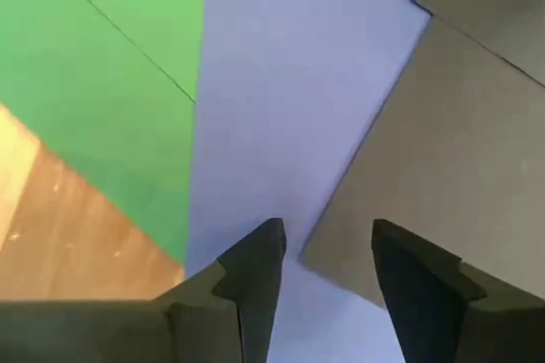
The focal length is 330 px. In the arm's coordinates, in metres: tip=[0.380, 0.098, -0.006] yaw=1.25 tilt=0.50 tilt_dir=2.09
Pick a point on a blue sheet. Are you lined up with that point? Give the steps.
Blue sheet: at (282, 120)
Going straight down, the gripper lands at: (324, 235)
Offset right in the image ~ -0.016 m
Offset up in the image ~ 0.039 m
Image right, in the arm's axes = (cos(yaw), sin(yaw)) = (cos(1.25), sin(1.25)) = (0.315, 0.949)
Image up, in the arm's axes = (-sin(yaw), cos(yaw)) = (-0.949, 0.315)
Move = offset right * image right + offset up * image up = -0.016 * (0.315, 0.949) + 0.039 * (-0.949, 0.315) = (-0.042, -0.003) m
New position = tip + move = (0.380, 0.098) + (-0.042, -0.003) = (0.338, 0.095) m
Length of the move = sqrt((-0.042)**2 + (-0.003)**2) = 0.042 m
Lined up (within 0.02 m)? 0.042 >= 0.02, so no
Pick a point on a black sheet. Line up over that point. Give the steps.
Black sheet: at (505, 172)
Going straight down, the gripper lands at: (324, 235)
Offset right in the image ~ 0.091 m
Offset up in the image ~ 0.024 m
Image right, in the arm's axes = (cos(yaw), sin(yaw)) = (cos(1.25), sin(1.25)) = (0.315, 0.949)
Image up, in the arm's axes = (-sin(yaw), cos(yaw)) = (-0.949, 0.315)
Move = offset right * image right + offset up * image up = 0.091 * (0.315, 0.949) + 0.024 * (-0.949, 0.315) = (0.006, 0.094) m
New position = tip + move = (0.380, 0.098) + (0.006, 0.094) = (0.386, 0.192) m
Length of the move = sqrt(0.006**2 + 0.094**2) = 0.094 m
Lined up to begin with (within 0.02 m)? 0.094 >= 0.02, so no
